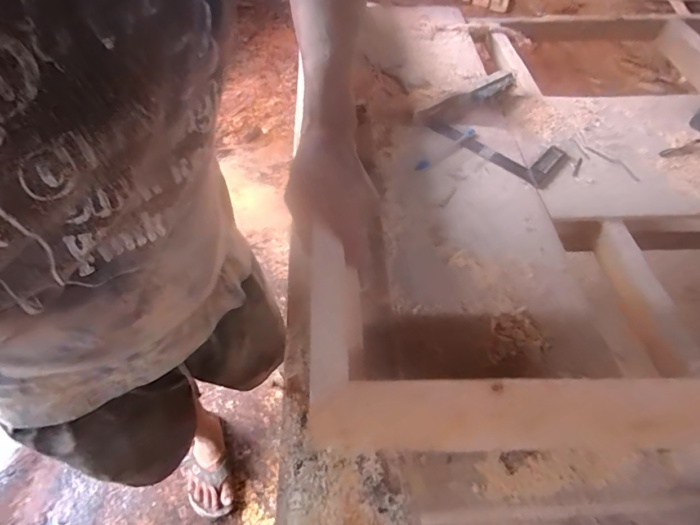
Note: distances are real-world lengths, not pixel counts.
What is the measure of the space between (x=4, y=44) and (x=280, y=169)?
177.6 centimetres

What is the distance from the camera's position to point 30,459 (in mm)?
1113

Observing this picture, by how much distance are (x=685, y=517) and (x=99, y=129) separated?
4.804ft

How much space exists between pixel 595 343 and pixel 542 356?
0.066m

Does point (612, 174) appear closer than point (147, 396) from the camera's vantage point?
No

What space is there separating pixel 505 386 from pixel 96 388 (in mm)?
442

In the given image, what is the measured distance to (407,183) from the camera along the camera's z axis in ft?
2.040

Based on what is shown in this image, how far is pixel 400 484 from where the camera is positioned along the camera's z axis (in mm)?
357

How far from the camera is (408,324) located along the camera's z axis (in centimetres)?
47.4

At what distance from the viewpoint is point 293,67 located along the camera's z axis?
6.990ft

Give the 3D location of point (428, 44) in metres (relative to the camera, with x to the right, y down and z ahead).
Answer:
(0.165, -0.458, 0.880)

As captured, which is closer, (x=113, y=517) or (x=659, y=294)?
(x=659, y=294)

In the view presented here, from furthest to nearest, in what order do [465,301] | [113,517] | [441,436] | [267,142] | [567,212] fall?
[267,142]
[113,517]
[567,212]
[465,301]
[441,436]

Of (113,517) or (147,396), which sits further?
(113,517)

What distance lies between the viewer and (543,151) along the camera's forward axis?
27.00 inches

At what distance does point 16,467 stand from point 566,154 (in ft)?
4.891

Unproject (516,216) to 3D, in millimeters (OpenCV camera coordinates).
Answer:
(236, -66, 592)

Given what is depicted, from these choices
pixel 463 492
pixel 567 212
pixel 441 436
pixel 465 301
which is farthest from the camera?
pixel 567 212

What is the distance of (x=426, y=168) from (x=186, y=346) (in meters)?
0.421

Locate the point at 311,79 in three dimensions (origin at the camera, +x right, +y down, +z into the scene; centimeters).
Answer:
(-3.6, -17.4, 39.6)

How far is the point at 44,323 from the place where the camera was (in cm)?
30.1

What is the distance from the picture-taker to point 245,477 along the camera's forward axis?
1093mm

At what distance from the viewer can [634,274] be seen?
564 millimetres
